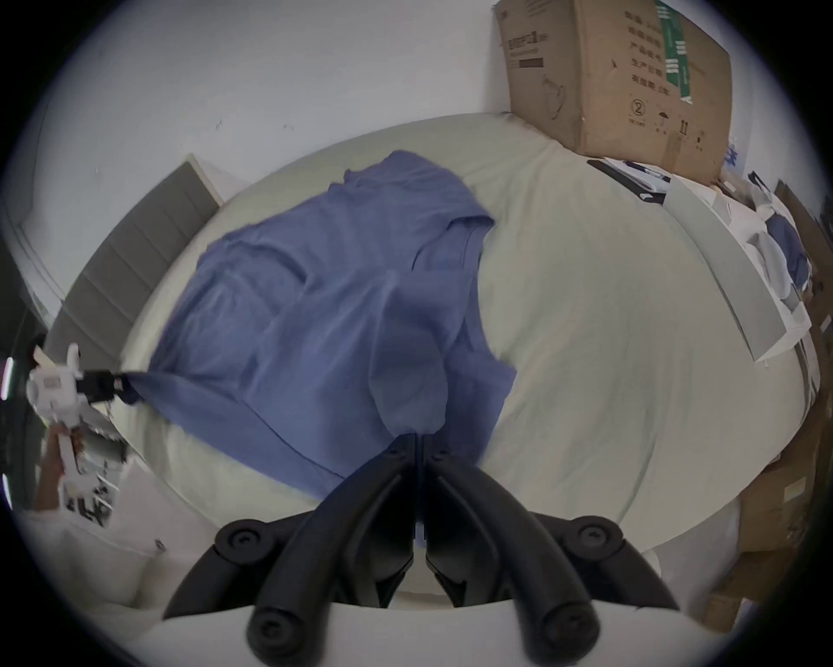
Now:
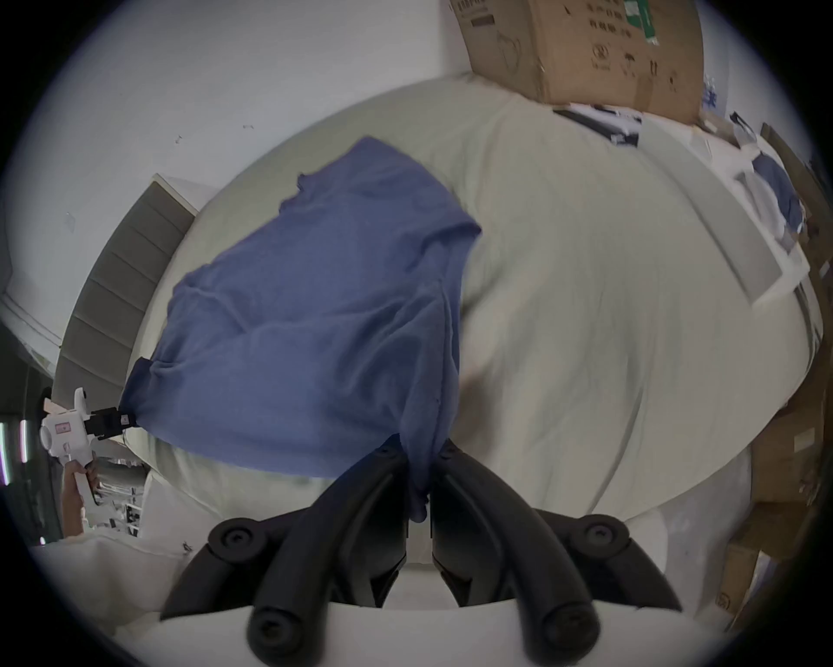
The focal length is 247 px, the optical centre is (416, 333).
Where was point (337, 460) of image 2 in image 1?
hidden
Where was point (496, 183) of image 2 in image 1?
[536, 224]
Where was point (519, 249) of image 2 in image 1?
[556, 291]
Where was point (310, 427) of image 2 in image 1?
[327, 442]
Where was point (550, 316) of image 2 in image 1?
[581, 359]
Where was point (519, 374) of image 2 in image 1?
[550, 411]
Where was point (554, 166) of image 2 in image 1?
[589, 213]
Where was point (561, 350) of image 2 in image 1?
[589, 392]
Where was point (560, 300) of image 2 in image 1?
[591, 344]
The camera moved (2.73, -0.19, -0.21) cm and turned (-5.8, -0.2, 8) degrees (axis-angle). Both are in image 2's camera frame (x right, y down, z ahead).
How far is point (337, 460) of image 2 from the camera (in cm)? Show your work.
Same point in image 1: hidden, so can't triangulate
Depth by eye ≈ 14.9 cm
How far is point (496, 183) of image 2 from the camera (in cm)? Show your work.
Same point in image 1: (536, 224)
Lens distortion: too large to triangulate
Depth by eye ≈ 21.9 cm
